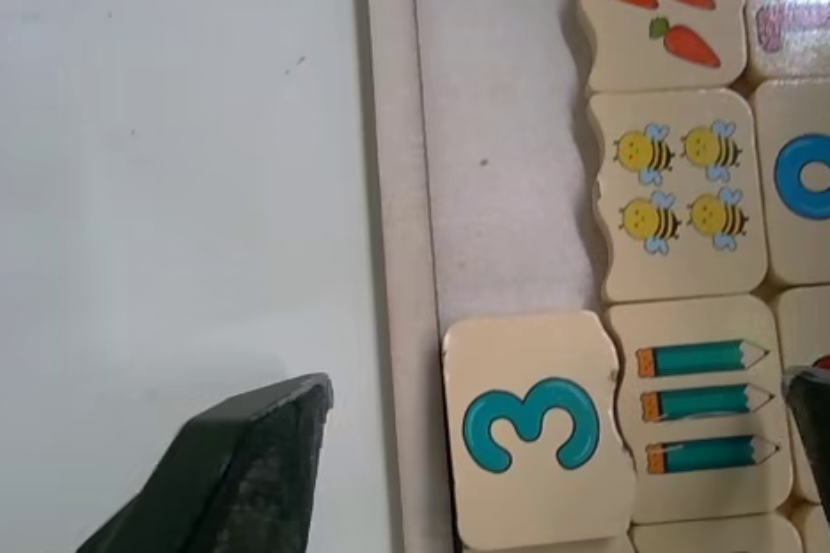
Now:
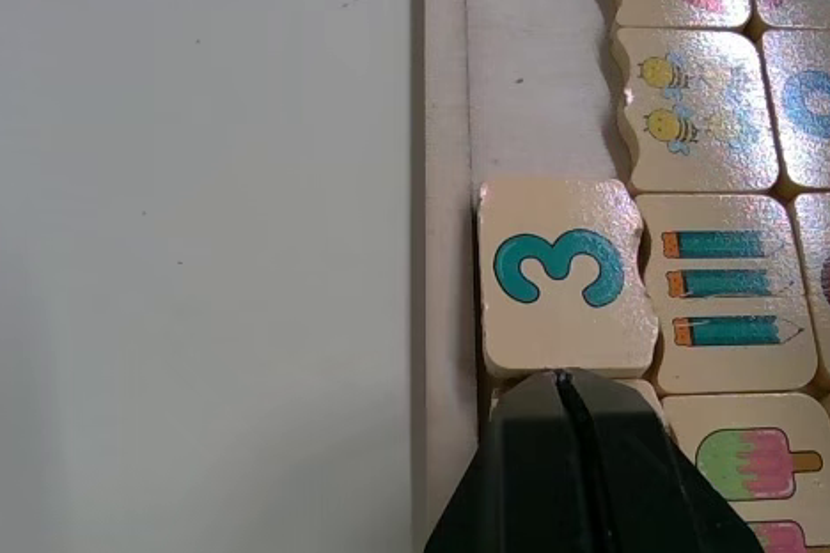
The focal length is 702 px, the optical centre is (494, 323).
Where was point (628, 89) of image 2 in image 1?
[602, 176]
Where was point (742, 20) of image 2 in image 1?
[734, 72]
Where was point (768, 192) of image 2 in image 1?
[753, 291]
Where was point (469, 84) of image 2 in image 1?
[428, 172]
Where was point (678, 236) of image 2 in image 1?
[654, 352]
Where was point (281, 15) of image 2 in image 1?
[216, 96]
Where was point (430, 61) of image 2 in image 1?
[384, 148]
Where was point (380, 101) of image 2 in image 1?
[333, 201]
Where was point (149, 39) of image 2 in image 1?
[78, 140]
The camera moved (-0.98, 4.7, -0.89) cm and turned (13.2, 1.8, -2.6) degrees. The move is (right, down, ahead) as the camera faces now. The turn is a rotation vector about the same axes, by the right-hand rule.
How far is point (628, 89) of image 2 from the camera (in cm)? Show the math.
Same point in image 1: (602, 176)
Lens distortion: small
With the camera's turn undone = (602, 176) rotated by (-13.2, -1.8, 2.6) degrees = (580, 344)
Disparity in y = 344 − 89 = 255 px
Pixels from centre = 344 − 323 = 21 px
Depth = (focal length × move down − pixels from centre × move ahead) / disparity = (702 × 4.7 − 21 × (-0.89)) / 255 = (3299.4 − (-18.69)) / 255 = 3318.09 / 255 = 13.0 cm
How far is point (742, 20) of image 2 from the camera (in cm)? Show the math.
Same point in image 1: (734, 72)
Lens distortion: small
With the camera's turn undone = (734, 72) rotated by (-13.2, -1.8, 2.6) degrees = (705, 255)
Disparity in y = 255 − 20 = 235 px
Pixels from centre = 255 − 323 = -68 px
Depth = (focal length × move down − pixels from centre × move ahead) / disparity = (702 × 4.7 − (-68) × (-0.89)) / 235 = (3299.4 − 60.52) / 235 = 3238.88 / 235 = 13.8 cm
